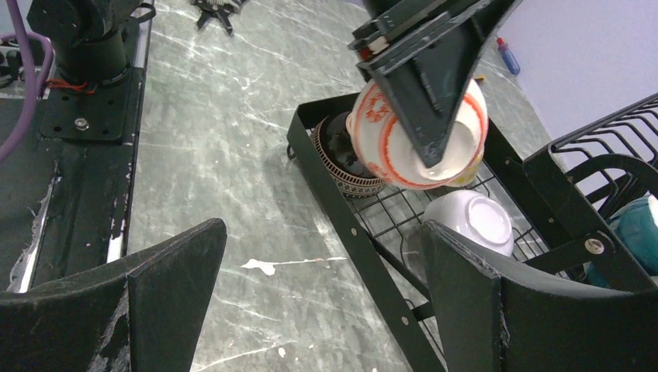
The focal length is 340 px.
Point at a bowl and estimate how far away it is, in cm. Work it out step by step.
Pixel: (469, 212)
Opposite edges: (435, 199), (512, 233)
Apparent size = sqrt((512 - 435)^2 + (233 - 199)^2) = 84 px
True size ≈ 9.3 cm
Depth = focal length * true size / apparent size = 340 * 9.3 / 84 = 37.6 cm
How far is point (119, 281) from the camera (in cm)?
7.9
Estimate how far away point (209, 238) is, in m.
0.134
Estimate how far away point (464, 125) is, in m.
0.231
